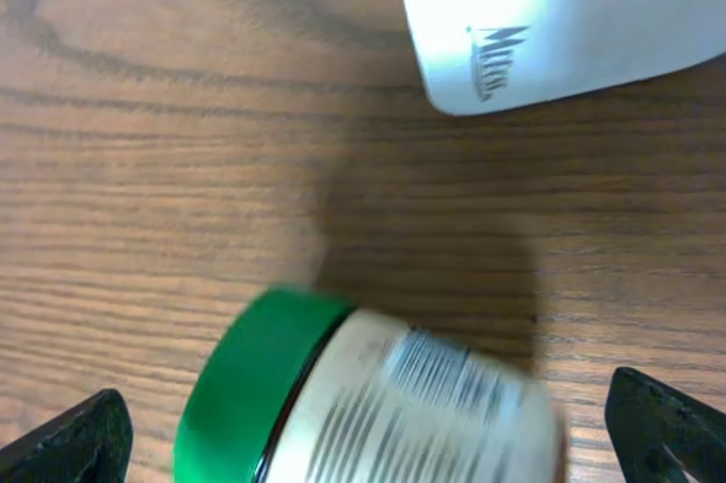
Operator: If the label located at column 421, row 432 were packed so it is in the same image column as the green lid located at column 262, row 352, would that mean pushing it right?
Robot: no
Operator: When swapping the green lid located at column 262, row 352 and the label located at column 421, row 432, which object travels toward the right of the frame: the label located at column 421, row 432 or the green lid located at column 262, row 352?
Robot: the green lid
